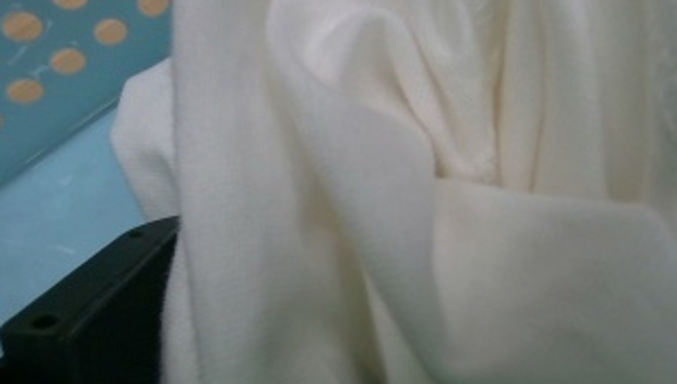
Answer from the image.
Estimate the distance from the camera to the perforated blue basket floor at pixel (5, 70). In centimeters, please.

13.5 cm

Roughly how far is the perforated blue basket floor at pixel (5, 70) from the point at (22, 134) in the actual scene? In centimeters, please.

2.4 cm

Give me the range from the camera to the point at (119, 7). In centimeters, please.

13.9 cm

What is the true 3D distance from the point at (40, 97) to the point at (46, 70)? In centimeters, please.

0.9 cm

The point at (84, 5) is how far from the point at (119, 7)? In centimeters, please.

0.9 cm

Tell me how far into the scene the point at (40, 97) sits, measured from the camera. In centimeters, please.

14.7 cm

